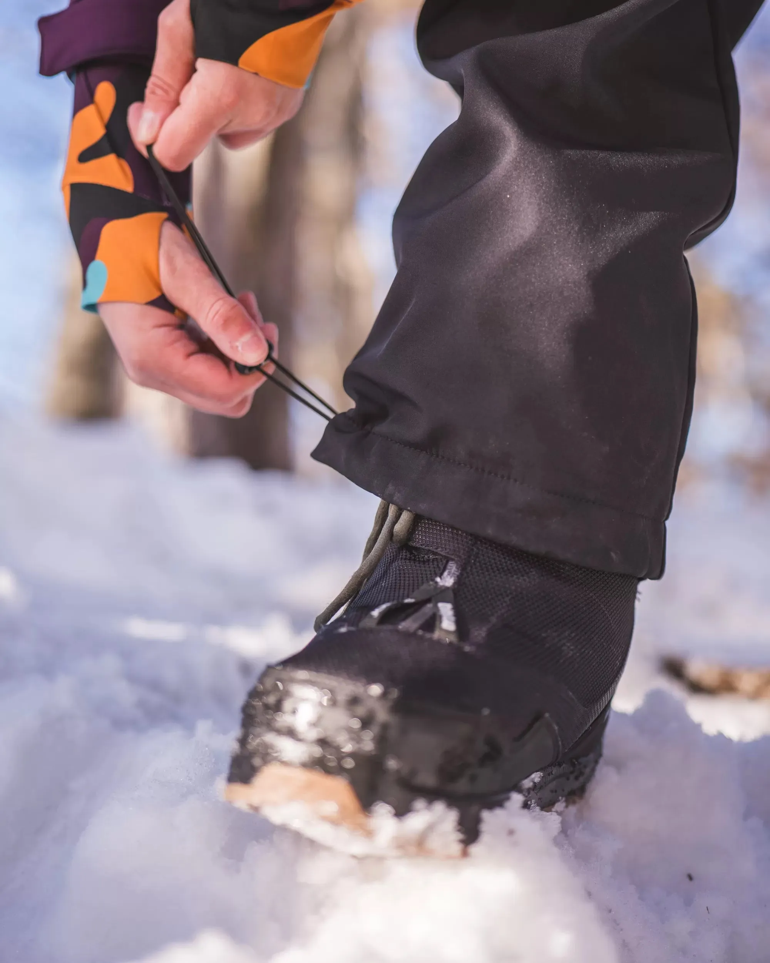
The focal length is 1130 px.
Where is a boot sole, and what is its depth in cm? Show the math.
Location: (392, 765)
Endpoints: (236, 754), (591, 777)
Apparent size = sqrt((591 - 236)^2 + (777 - 754)^2) = 356 px
Physical size: about 19.9 cm
Depth = focal length * physical size / apparent size = 1130 * 19.9 / 356 = 63.2 cm
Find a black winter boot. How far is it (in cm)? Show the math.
Location: (441, 685)
Endpoints: (230, 771), (634, 601)
Apparent size = sqrt((634 - 230)^2 + (771 - 601)^2) = 438 px
Physical size: about 25.7 cm
Depth = focal length * physical size / apparent size = 1130 * 25.7 / 438 = 66.3 cm
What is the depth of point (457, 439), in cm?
75.0
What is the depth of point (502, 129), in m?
0.78
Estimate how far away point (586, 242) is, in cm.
75.7
